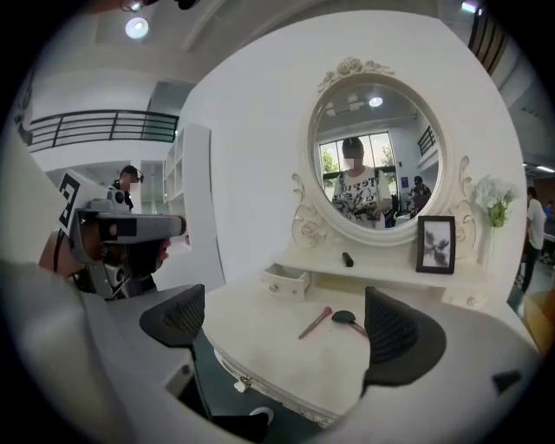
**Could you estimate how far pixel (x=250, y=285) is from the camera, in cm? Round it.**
From where the picture was taken, pixel (x=250, y=285) is about 47 centimetres away.

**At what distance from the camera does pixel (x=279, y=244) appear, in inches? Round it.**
Pixel (x=279, y=244) lies at roughly 28 inches from the camera.

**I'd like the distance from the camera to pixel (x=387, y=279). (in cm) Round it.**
Pixel (x=387, y=279) has a depth from the camera of 27 centimetres.

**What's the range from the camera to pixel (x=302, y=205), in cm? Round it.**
The camera is separated from pixel (x=302, y=205) by 52 centimetres.

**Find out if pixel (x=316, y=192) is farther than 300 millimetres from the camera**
Yes.

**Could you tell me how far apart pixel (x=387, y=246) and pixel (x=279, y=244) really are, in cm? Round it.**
Measured in 3D, the distance from pixel (x=387, y=246) to pixel (x=279, y=244) is 50 centimetres.

